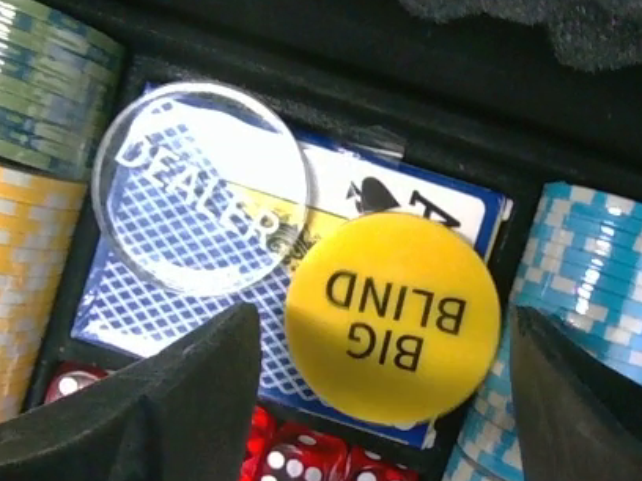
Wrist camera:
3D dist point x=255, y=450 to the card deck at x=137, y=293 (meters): 0.048
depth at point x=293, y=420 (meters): 0.174
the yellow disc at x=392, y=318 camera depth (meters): 0.154
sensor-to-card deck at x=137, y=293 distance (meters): 0.171
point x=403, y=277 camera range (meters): 0.153
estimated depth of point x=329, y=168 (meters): 0.163
